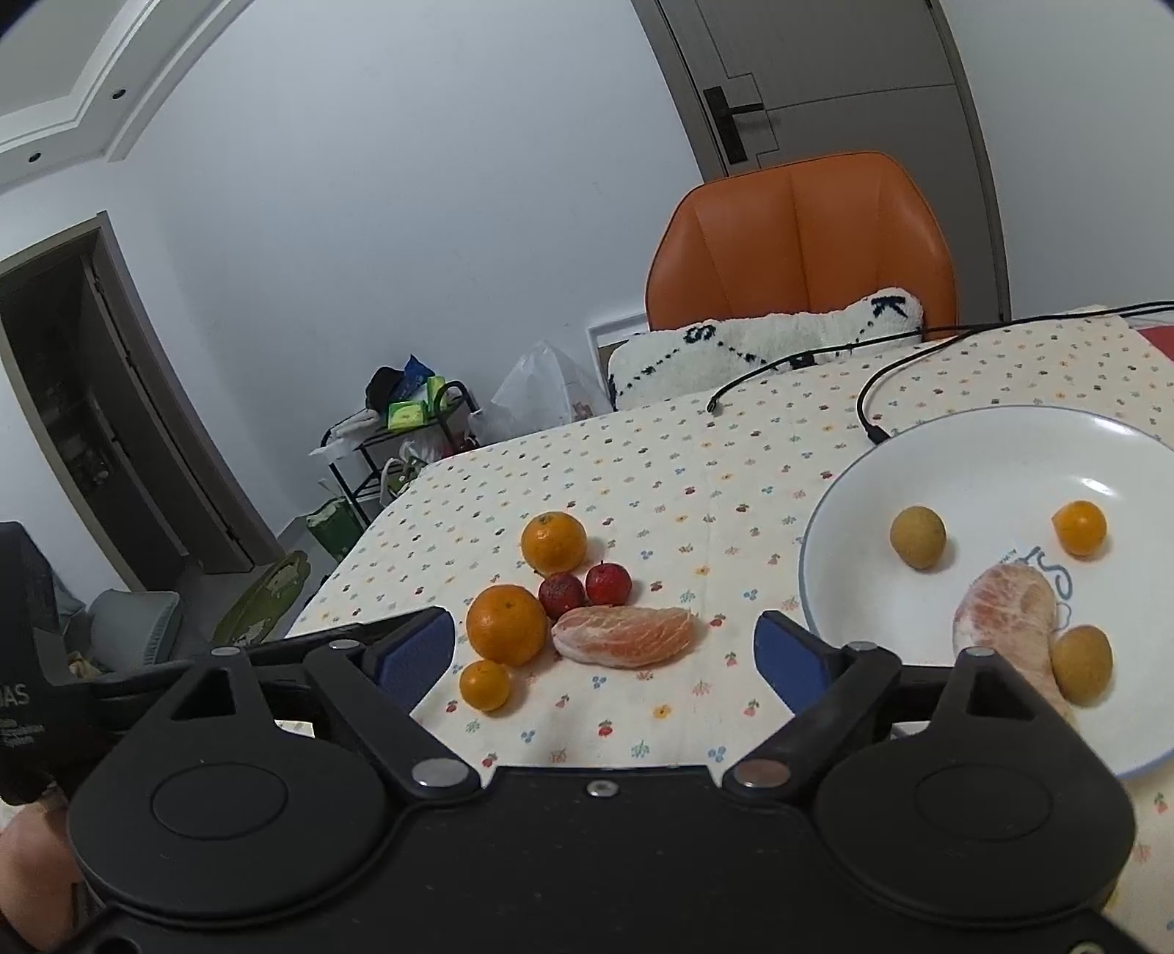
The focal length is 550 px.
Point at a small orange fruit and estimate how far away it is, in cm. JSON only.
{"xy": [507, 621], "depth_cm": 25.6}
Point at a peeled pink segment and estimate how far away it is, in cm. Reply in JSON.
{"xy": [621, 637], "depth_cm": 23.3}
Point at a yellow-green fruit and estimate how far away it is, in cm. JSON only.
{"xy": [919, 531], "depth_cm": 20.6}
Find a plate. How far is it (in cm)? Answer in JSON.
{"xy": [996, 472], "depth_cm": 22.2}
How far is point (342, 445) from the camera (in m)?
1.851
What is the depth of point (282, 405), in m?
2.140
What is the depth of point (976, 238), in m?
1.236
